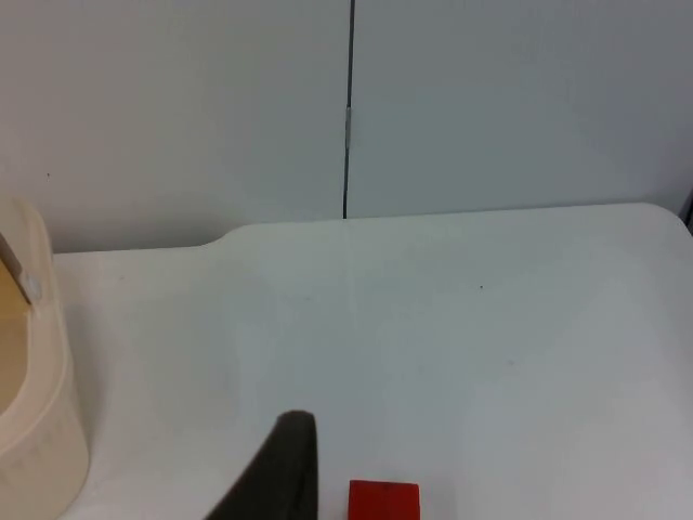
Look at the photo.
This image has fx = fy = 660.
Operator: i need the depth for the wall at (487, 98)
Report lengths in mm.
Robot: Approx. 609 millimetres.
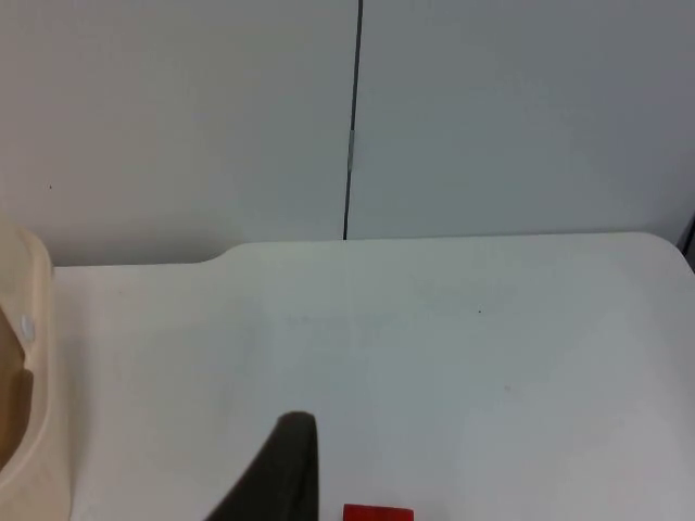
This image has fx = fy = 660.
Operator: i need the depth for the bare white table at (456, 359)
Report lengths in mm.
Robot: Approx. 616 millimetres.
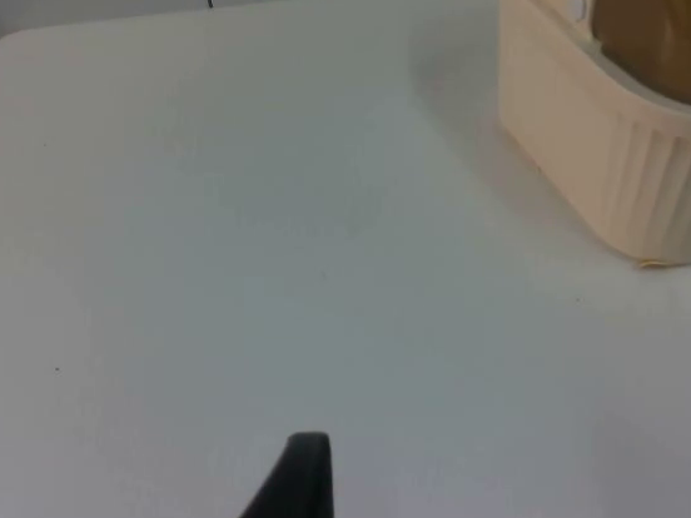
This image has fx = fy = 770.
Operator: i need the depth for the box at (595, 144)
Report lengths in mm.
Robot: Approx. 457 millimetres.
